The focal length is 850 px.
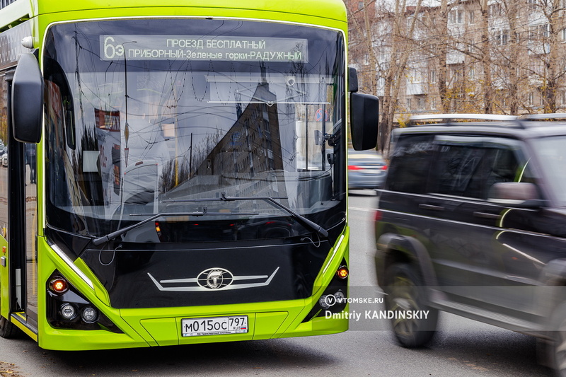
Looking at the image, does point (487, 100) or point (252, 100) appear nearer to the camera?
point (252, 100)

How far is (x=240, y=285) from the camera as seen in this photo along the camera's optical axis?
21.1 ft

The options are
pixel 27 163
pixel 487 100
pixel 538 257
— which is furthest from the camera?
pixel 487 100

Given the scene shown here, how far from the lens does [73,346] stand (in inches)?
244

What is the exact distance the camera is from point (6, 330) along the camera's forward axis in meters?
8.04

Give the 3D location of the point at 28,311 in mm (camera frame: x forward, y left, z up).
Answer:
(6914, 2059, -996)

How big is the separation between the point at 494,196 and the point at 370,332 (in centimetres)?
247

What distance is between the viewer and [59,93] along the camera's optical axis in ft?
20.6

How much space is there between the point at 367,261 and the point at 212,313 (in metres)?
7.34

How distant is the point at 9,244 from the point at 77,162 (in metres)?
1.57

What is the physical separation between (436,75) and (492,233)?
3592 centimetres

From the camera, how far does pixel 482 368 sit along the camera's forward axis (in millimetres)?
6734

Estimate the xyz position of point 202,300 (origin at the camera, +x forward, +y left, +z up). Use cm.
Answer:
(634, 60, -83)

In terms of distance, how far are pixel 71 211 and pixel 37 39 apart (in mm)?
1316

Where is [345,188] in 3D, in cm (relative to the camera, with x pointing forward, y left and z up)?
(684, -50, 0)

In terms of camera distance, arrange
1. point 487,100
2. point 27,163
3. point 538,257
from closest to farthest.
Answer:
1. point 538,257
2. point 27,163
3. point 487,100

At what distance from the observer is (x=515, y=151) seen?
20.6 feet

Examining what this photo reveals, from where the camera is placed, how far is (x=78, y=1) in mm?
6301

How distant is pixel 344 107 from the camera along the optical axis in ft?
22.5

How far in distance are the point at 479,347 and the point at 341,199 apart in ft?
6.40

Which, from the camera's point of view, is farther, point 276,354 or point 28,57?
point 276,354

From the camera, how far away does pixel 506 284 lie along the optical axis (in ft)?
20.3
